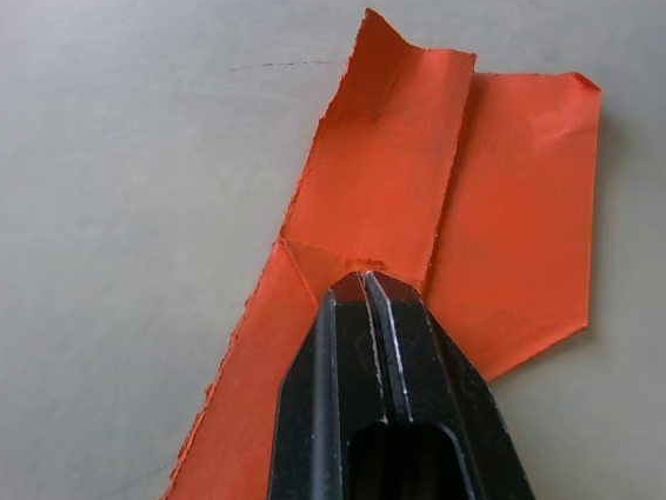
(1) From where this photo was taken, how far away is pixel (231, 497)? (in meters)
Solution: Roughly 0.077 m.
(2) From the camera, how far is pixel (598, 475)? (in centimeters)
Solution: Roughly 8.1 cm.
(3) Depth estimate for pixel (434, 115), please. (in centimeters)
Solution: Roughly 12.4 cm.
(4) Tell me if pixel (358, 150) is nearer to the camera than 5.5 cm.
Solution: No.
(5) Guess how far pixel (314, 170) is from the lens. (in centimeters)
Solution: Roughly 11.9 cm.
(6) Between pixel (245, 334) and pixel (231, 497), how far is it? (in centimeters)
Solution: Roughly 3.0 cm.
